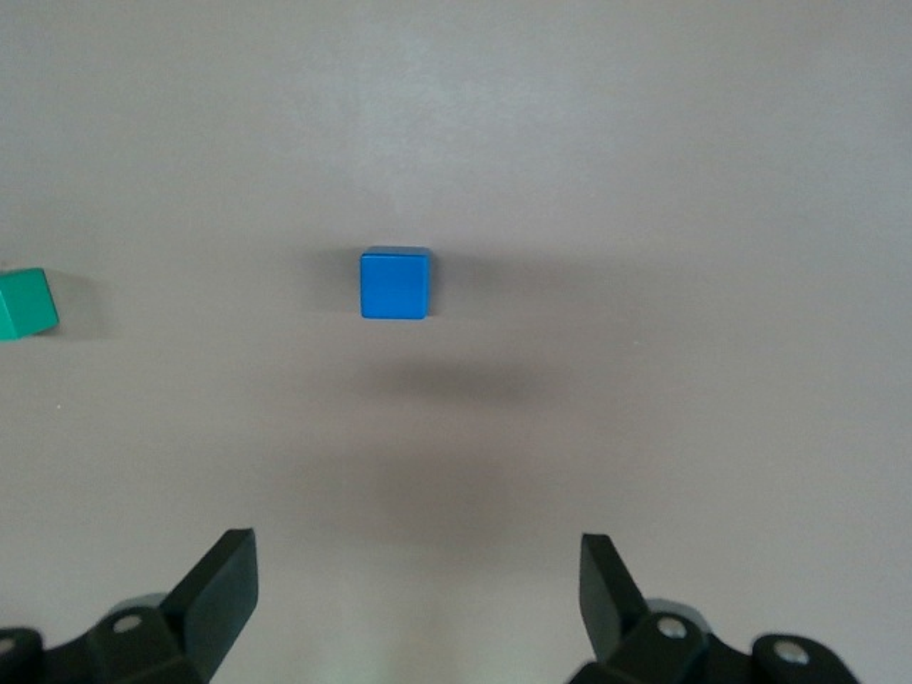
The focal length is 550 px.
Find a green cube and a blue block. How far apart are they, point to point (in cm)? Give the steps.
Green cube: pixel (26, 305), depth ≈ 43.3 cm
Blue block: pixel (395, 284), depth ≈ 41.4 cm
Difference across the image ≈ 29.6 cm
Depth difference = 43.3 − 41.4 = 1.9 cm
Total distance = √(difference across the image² + depth difference²) = √(29.6² + 1.9²) = 29.7 cm
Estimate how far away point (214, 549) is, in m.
0.137
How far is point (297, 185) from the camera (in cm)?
43.8
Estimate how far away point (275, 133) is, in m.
0.425
